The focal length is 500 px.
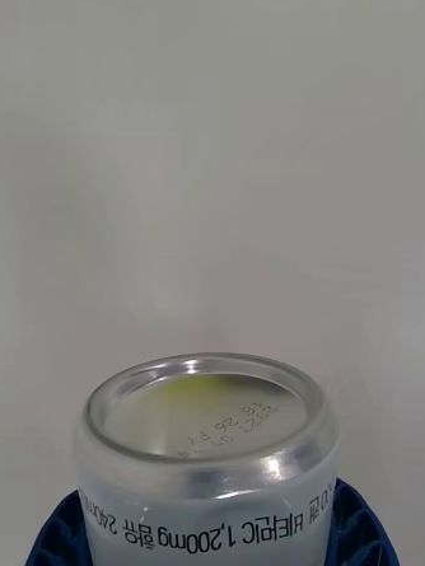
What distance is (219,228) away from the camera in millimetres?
178

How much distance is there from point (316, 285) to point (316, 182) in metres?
0.036

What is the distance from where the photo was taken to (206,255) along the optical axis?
0.582 ft

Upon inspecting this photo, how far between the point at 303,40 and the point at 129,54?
6.1 centimetres

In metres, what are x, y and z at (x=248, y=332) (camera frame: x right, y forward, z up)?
(0.013, 0.174, -0.017)

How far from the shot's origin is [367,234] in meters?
0.173

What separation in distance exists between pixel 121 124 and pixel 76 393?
9.8 cm

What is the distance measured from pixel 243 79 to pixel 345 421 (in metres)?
0.124

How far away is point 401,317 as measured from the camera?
169 mm

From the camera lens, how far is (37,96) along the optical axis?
0.614 feet

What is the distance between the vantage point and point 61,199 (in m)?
0.184

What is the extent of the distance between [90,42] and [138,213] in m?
0.064

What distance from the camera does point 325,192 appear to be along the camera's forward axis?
0.175m

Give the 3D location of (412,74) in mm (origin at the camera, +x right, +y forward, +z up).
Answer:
(68, 175, 71)

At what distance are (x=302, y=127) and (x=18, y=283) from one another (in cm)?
11.5

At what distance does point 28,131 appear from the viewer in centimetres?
18.7

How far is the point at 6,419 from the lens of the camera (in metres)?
0.181

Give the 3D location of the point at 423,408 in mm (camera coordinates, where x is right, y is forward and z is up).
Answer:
(72, 166, -43)
